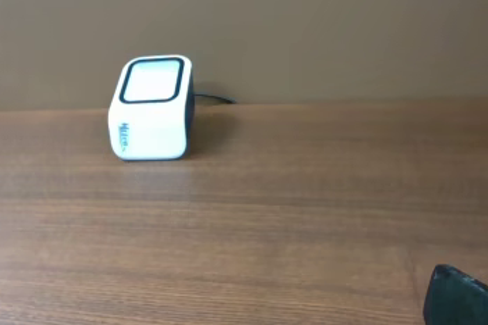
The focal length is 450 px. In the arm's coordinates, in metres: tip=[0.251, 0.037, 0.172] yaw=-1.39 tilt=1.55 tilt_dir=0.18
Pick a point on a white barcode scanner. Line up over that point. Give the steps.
White barcode scanner: pixel (152, 103)
Going straight down, the gripper lands: below the image
Error right in the image ≈ -0.077 m
Error up in the image ≈ 0.400 m
Image right, in the arm's axes = (cos(yaw), sin(yaw)) = (cos(-1.39), sin(-1.39)) = (0.180, -0.984)
Image up, in the arm's axes = (-sin(yaw), cos(yaw)) = (0.984, 0.180)
Move = error right × image right + error up × image up = -0.077 × (0.180, -0.984) + 0.400 × (0.984, 0.180) = (0.380, 0.148) m
Goal = tip + move = (0.251, 0.037) + (0.380, 0.148) = (0.631, 0.185) m
Length of the move = √(0.380² + 0.148²) = 0.408 m
Lined up already (within 0.02 m)? 0.408 ≥ 0.02, so no
